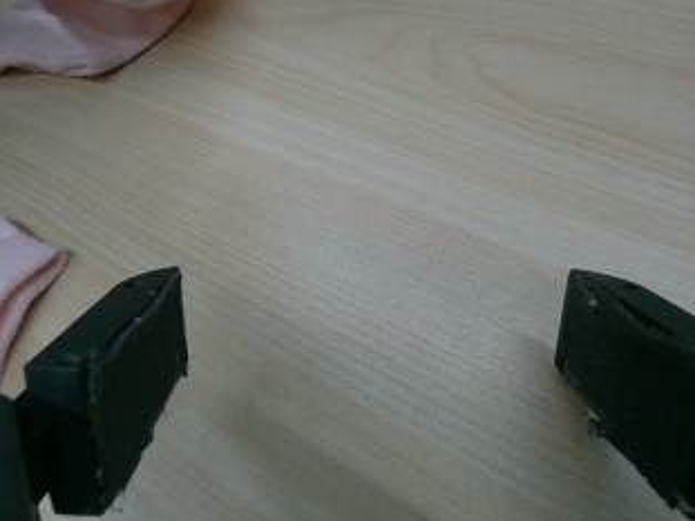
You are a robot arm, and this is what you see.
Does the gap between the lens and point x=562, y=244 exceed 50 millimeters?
Yes
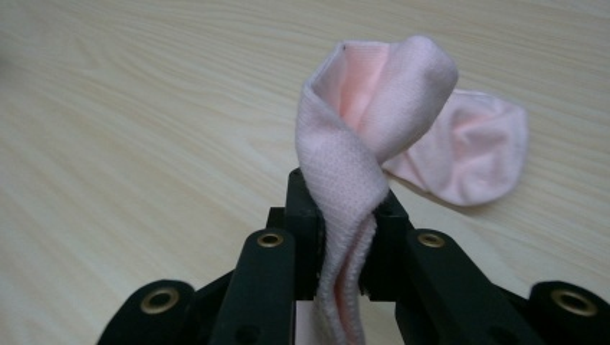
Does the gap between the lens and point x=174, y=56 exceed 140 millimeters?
Yes
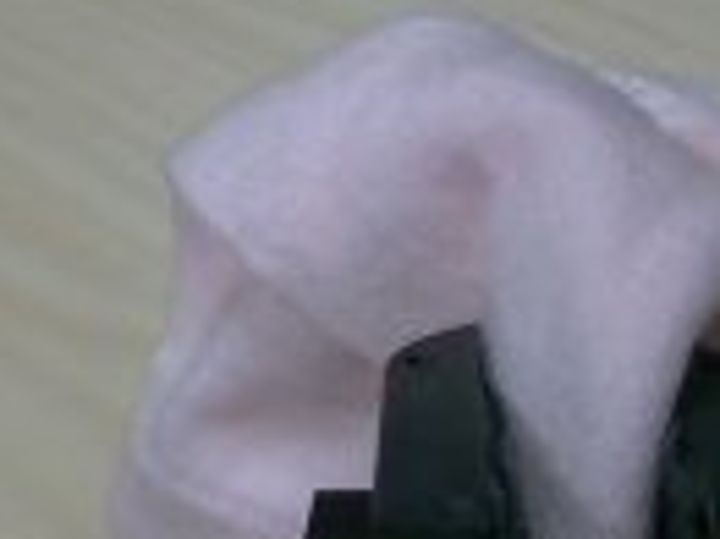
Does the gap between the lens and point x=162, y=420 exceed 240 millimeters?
No
